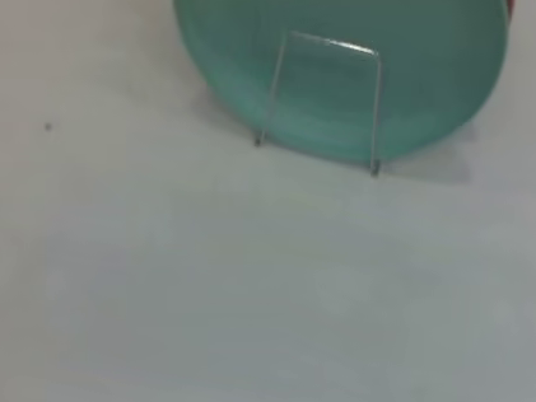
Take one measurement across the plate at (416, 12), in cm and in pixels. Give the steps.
True size ≈ 20.3 cm
Opposite edges: (196, 67), (502, 67)
Size in pixels = 502 - 196 = 306 px
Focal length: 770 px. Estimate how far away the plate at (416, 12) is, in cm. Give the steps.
Depth = focal length * true size / size in pixels = 770 * 20.3 / 306 = 51.1 cm
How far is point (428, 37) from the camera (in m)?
0.495
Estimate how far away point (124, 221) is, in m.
0.505
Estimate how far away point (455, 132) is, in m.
0.520
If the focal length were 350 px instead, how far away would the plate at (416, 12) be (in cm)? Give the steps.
Depth = focal length * true size / size in pixels = 350 * 20.3 / 306 = 23.2 cm
